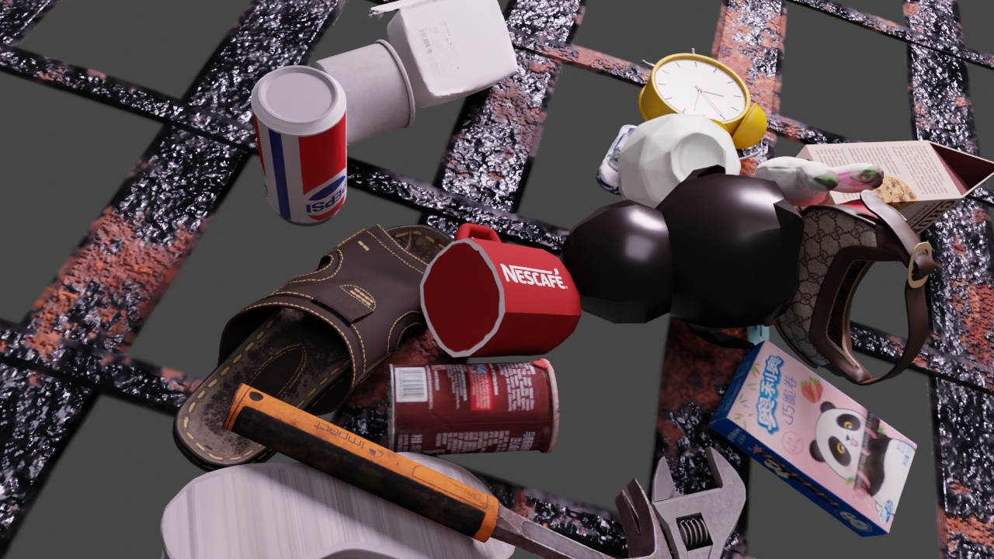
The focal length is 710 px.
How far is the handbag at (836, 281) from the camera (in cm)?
59.3
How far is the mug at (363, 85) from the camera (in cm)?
67.5
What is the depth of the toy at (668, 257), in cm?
58.7
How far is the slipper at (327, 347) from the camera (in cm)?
54.5
